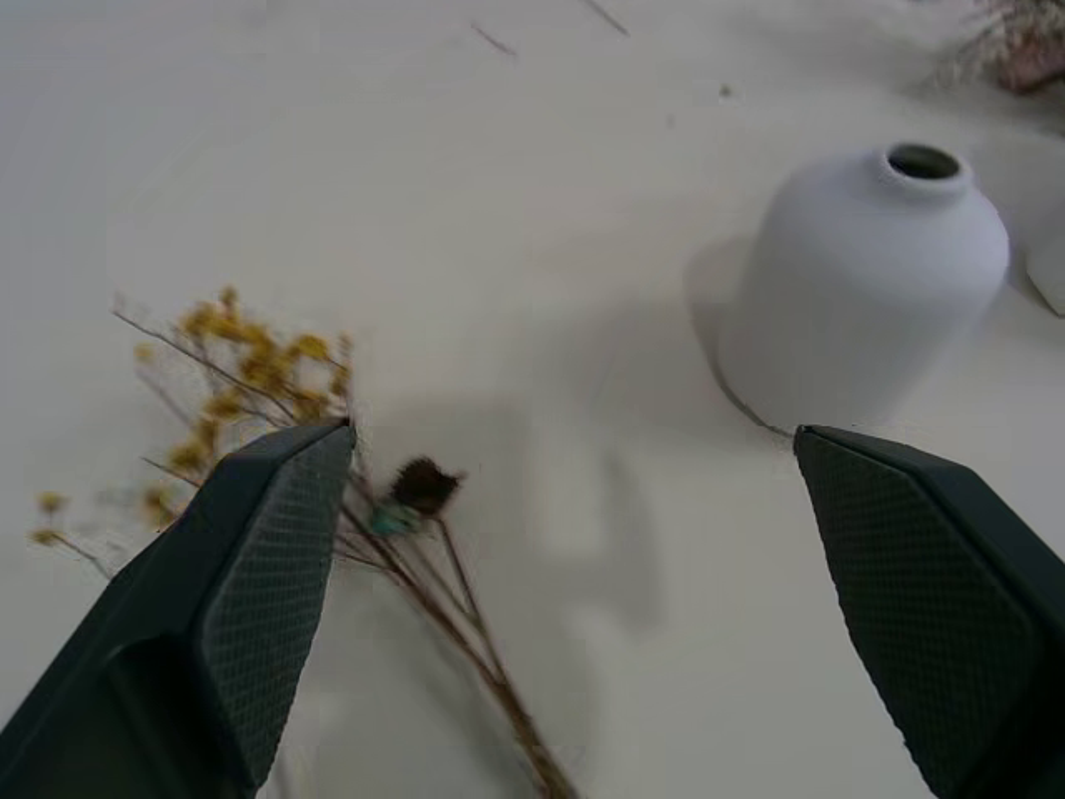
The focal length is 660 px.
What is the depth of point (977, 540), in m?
0.066
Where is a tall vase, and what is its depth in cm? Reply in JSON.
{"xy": [882, 253], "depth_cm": 18.4}
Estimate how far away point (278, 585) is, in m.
0.075
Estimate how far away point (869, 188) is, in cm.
19.0
